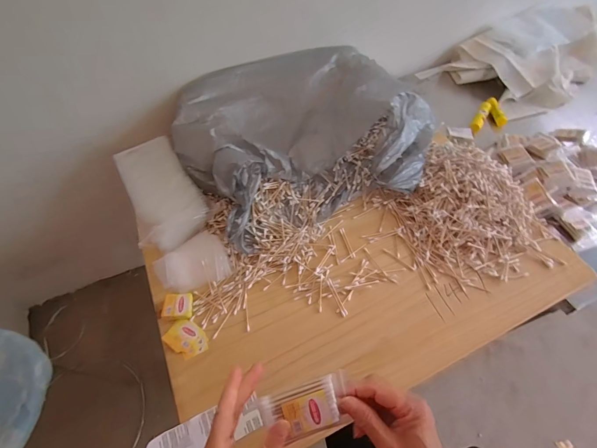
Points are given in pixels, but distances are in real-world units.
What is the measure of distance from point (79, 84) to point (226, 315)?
106.1cm

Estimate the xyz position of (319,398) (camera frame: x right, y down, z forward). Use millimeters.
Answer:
(21, 169, 312)

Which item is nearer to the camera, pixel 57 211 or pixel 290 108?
pixel 290 108

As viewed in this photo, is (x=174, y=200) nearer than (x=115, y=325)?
Yes

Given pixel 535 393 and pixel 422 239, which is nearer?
pixel 422 239

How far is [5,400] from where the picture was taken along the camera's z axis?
1.892ft

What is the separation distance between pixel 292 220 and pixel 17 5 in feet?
3.52

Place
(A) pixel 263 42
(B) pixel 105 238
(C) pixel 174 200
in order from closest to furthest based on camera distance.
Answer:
(C) pixel 174 200 < (B) pixel 105 238 < (A) pixel 263 42

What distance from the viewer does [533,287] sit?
0.59 metres

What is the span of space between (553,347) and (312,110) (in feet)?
3.25

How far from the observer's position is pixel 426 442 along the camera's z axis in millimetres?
287

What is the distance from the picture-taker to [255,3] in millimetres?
1490

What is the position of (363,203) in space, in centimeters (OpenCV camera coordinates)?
(14.1, -4.5, 70.0)

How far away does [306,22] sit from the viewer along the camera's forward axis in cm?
153.6

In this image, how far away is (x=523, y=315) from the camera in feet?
1.90

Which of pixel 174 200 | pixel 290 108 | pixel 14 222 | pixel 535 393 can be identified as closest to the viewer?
pixel 174 200

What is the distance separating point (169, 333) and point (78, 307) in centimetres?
71.0

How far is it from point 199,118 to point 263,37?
1.08 m

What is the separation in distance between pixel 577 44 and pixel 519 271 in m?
0.89

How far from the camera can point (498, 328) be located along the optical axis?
561 mm

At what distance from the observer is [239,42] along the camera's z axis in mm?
1550

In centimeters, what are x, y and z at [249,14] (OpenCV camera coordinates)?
(-23.1, -98.7, 151.7)

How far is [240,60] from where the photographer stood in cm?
161.4
